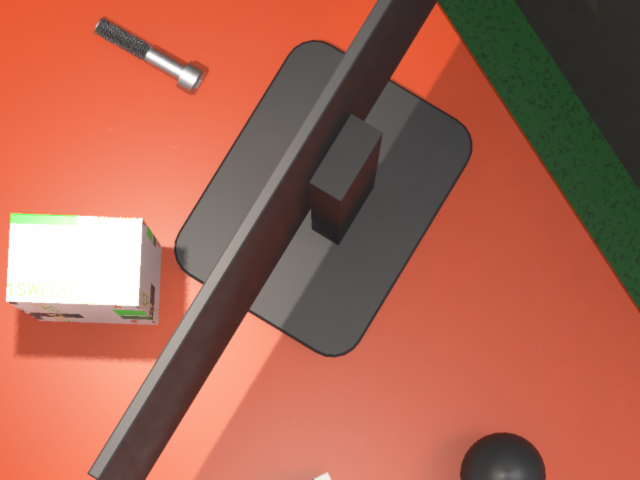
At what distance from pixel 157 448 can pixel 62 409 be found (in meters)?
0.202

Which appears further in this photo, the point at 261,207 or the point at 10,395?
the point at 10,395

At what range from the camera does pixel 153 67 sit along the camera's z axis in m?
1.742

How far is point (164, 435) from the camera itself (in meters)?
1.536

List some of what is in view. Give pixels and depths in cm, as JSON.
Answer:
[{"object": "bolt", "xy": [153, 56], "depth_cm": 173.6}, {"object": "monitor", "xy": [329, 245], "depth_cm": 172.8}]

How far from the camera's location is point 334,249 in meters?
1.728

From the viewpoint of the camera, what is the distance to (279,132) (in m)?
1.739

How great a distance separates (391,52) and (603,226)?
0.894m

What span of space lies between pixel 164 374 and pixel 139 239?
278 mm

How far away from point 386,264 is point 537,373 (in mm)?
149

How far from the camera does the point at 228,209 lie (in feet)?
5.681

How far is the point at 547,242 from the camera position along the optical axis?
1738 mm

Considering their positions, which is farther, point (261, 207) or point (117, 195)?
point (117, 195)

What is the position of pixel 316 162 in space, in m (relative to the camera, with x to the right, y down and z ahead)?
(-0.002, -0.052, 1.445)

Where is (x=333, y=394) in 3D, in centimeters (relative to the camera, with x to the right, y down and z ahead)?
(1.1, 12.3, 172.5)

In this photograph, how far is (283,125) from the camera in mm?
1739

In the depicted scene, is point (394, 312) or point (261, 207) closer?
point (261, 207)

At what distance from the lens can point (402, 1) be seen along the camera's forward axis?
1372mm
